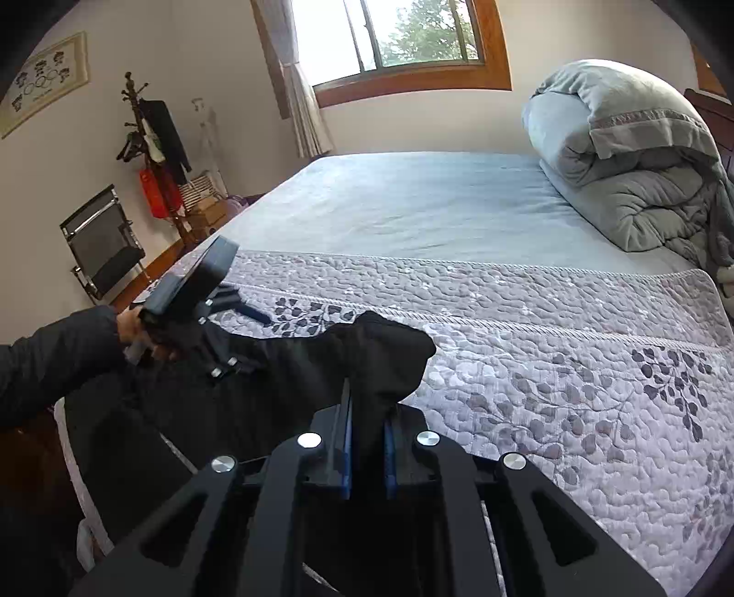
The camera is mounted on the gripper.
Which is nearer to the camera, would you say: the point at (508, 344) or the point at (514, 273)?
The point at (508, 344) is in front.
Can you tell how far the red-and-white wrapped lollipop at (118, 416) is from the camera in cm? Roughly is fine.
No red-and-white wrapped lollipop in view, so I can't say.
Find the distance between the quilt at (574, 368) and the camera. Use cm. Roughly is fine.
28cm from the camera.
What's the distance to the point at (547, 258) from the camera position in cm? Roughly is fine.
Estimated at 45cm.
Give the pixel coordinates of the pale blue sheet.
(413, 202)
